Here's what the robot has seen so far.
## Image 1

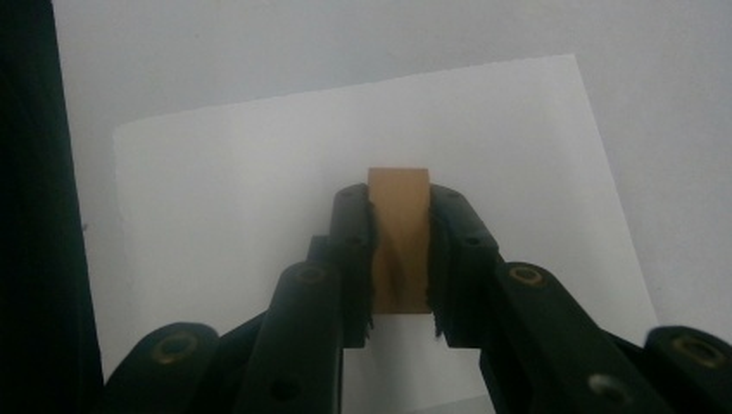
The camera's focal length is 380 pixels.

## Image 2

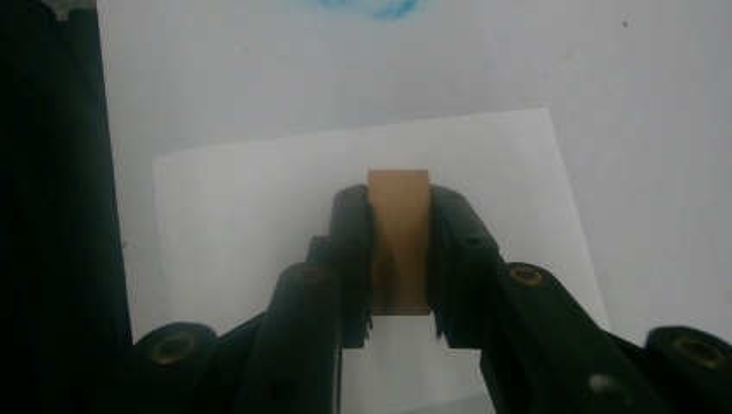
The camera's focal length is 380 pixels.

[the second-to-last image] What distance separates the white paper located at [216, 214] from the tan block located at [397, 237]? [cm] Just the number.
5.7
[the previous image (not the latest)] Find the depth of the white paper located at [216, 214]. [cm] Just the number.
11.3
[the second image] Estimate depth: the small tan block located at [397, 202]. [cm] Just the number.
9.8
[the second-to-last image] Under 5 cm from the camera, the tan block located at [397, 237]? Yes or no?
no
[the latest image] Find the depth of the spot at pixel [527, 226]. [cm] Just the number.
14.0
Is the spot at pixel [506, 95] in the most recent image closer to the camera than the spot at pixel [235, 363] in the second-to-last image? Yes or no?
no
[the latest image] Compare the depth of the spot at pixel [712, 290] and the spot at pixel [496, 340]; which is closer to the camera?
spot at pixel [496, 340]
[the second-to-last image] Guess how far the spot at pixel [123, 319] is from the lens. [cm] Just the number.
10.7
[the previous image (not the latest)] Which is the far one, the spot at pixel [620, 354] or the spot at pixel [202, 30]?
spot at pixel [202, 30]
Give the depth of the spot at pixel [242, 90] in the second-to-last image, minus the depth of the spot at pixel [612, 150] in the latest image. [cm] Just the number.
-3.0
